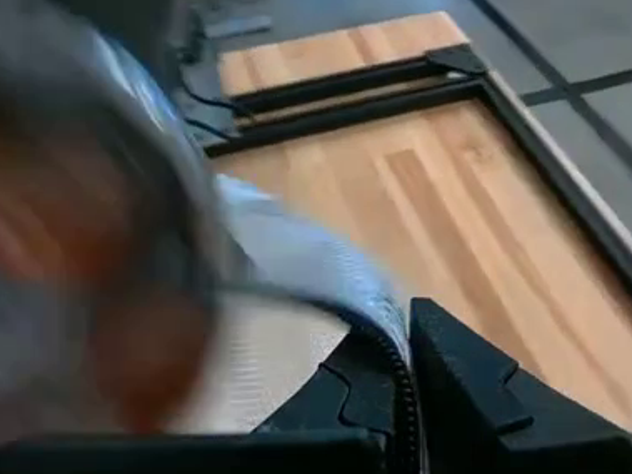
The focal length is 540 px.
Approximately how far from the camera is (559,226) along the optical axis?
49.7 cm

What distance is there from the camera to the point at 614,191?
1.68 meters

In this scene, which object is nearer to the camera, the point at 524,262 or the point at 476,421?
the point at 476,421

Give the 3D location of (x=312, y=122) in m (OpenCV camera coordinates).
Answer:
(-0.002, -0.125, 0.594)

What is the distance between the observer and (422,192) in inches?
21.11

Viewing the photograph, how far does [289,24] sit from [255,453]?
2.56 m

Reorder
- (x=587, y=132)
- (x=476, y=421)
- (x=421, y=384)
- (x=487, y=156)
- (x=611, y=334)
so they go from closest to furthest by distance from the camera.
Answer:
(x=476, y=421)
(x=421, y=384)
(x=611, y=334)
(x=487, y=156)
(x=587, y=132)

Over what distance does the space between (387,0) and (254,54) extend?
80.22 inches

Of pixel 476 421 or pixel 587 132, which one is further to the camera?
pixel 587 132

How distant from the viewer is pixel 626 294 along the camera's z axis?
1.461 ft

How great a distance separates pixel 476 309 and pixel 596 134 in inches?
66.61

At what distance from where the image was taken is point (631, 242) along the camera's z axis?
461 millimetres

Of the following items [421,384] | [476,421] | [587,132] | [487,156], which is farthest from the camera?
[587,132]

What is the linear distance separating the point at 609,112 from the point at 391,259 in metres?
1.81

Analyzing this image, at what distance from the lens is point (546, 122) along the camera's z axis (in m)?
1.90

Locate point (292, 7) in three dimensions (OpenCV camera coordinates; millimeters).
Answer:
(-103, -1058, 2499)

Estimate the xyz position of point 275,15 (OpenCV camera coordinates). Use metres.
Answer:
(-0.177, -1.002, 2.464)

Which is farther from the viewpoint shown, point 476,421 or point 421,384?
point 421,384

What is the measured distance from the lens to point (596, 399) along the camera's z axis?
39.3cm

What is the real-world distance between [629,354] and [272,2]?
2478mm

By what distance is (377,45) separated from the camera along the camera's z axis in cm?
69.6

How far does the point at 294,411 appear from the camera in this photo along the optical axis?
63 millimetres

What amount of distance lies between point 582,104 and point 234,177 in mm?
1811
